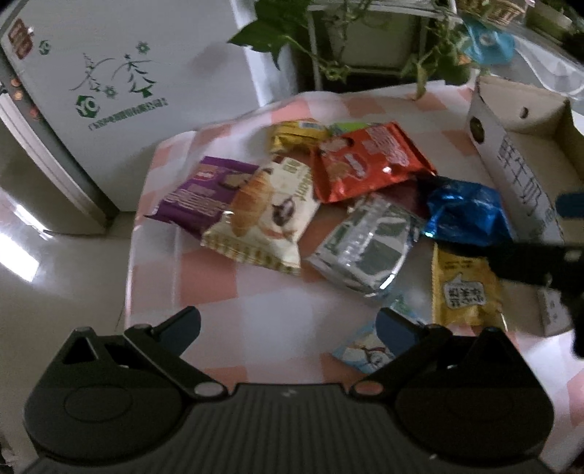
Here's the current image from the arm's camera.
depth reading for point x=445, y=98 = 14 inches.
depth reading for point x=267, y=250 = 8 inches.
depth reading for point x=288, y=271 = 8 inches.
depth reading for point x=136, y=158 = 19 inches.
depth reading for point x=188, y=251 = 10 inches.
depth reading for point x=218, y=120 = 15 inches.
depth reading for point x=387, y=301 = 8 inches.
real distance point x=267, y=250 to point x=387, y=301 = 4 inches.
